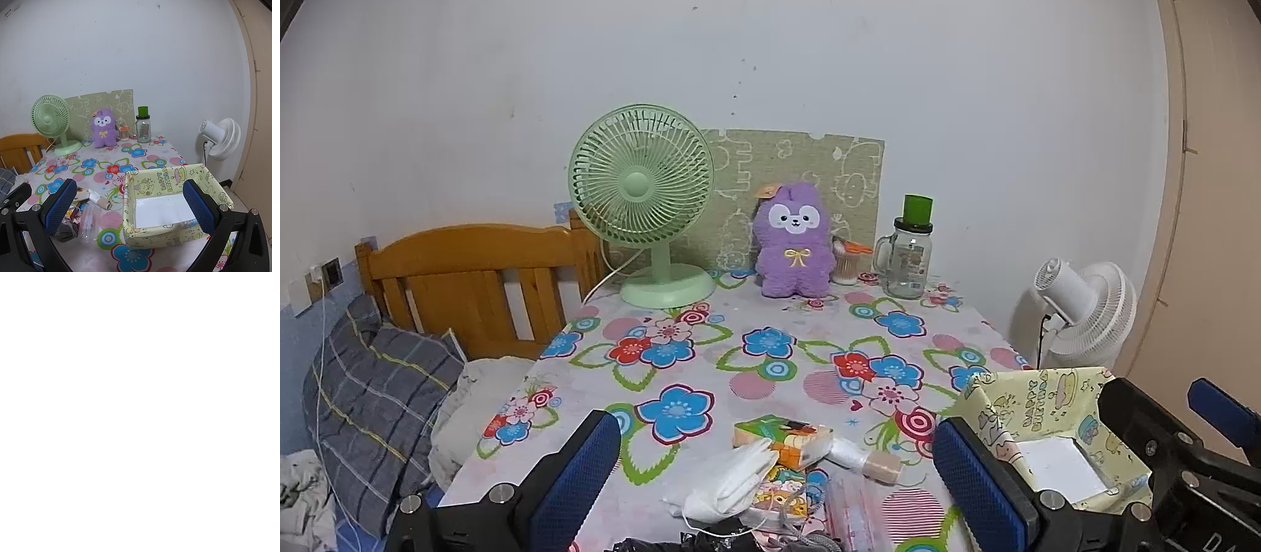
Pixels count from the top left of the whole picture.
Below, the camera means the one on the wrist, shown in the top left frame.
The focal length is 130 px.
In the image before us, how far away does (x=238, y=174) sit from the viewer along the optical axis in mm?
988

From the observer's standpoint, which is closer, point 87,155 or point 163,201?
point 163,201

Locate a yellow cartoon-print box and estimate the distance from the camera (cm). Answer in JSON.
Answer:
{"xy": [172, 186], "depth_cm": 29.9}

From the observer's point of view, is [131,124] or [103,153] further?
[131,124]

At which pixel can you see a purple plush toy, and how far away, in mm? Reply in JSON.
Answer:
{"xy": [103, 128], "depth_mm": 656}

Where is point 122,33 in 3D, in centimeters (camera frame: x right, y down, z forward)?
(-7.3, -62.1, 58.9)

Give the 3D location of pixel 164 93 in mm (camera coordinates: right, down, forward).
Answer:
(174, -262, 750)

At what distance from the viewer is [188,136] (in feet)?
2.83

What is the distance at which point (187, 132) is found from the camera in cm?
85.3

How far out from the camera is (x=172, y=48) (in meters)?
0.65

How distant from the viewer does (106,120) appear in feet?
2.23

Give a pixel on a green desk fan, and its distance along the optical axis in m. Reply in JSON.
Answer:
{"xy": [51, 121], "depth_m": 0.498}

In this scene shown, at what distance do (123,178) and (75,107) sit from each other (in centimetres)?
54.2

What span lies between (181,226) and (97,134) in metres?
0.59

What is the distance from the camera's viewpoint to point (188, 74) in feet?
2.36

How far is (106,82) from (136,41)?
32.5 cm

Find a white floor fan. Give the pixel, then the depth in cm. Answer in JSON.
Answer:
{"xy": [221, 139], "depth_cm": 66.7}

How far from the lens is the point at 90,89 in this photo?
0.69 metres

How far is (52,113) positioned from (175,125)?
0.72 meters

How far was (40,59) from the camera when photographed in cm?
55.7

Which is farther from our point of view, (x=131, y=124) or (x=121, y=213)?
(x=131, y=124)
